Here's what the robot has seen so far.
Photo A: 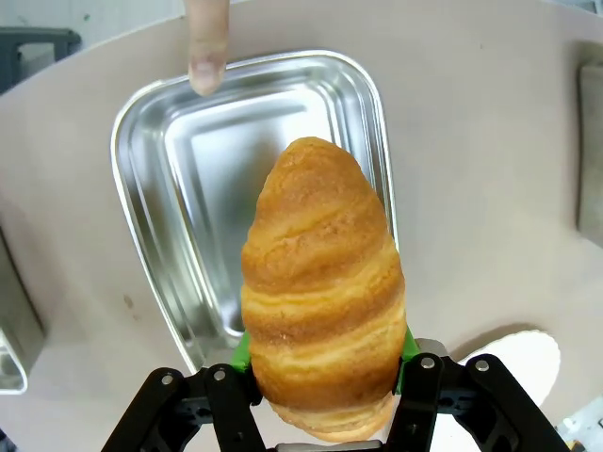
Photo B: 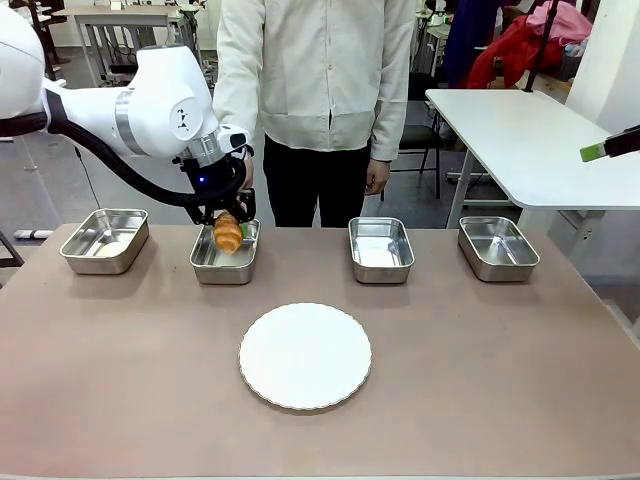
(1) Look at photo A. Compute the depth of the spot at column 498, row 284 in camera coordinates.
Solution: 26.0 cm
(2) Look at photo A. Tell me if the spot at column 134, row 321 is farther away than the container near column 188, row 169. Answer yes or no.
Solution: yes
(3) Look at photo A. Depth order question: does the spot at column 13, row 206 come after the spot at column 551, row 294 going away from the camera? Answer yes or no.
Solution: no
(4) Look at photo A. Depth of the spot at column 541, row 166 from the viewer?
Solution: 22.8 cm
